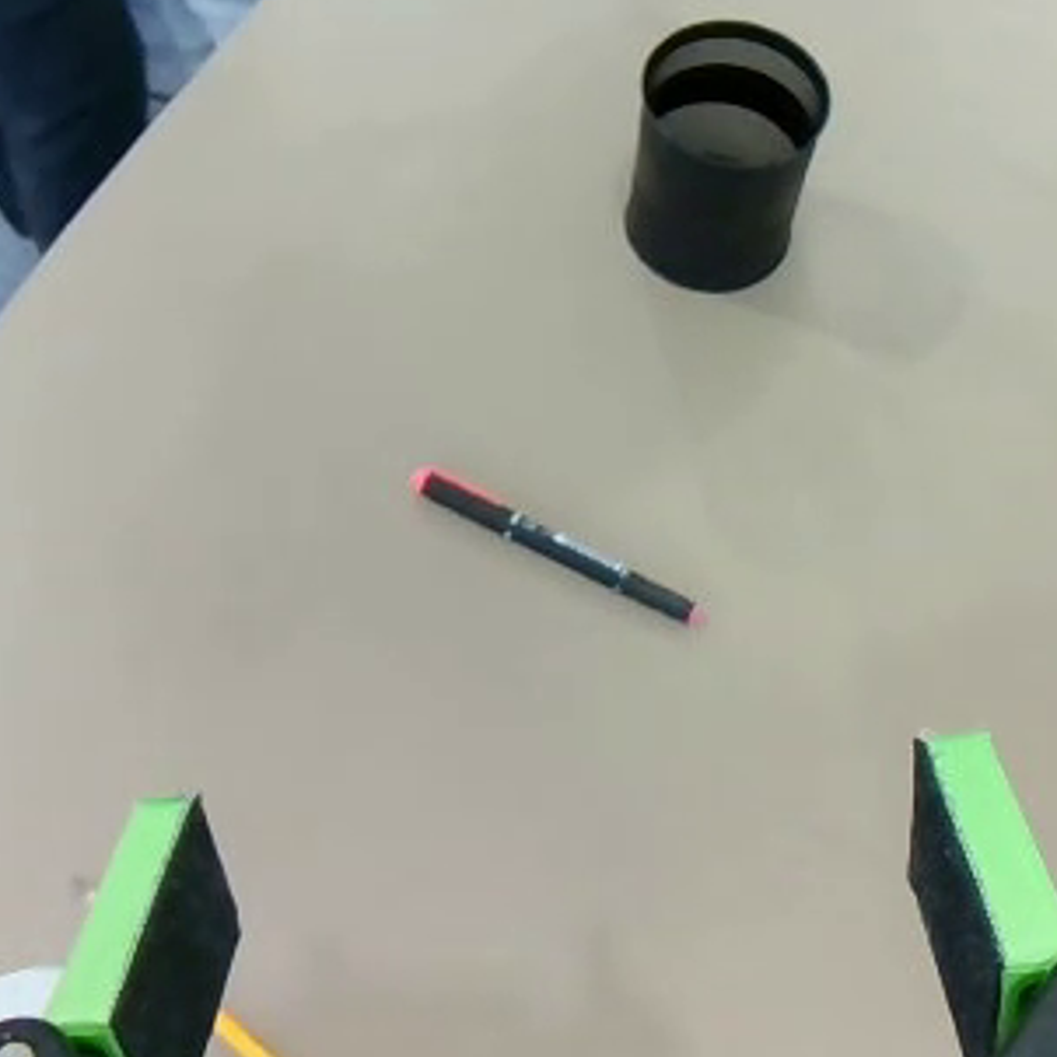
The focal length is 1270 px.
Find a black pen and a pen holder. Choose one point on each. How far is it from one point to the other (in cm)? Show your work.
Black pen: pixel (428, 481), depth ≈ 54.8 cm
Pen holder: pixel (733, 89), depth ≈ 56.5 cm
Difference in the image plane ≈ 22.5 cm
Depth difference = 56.5 − 54.8 = 1.7 cm
Distance = √(difference in the image plane² + depth difference²) = √(22.5² + 1.7²) = 22.6 cm
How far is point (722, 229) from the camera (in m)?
0.558
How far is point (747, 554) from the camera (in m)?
0.546
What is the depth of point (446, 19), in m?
0.673
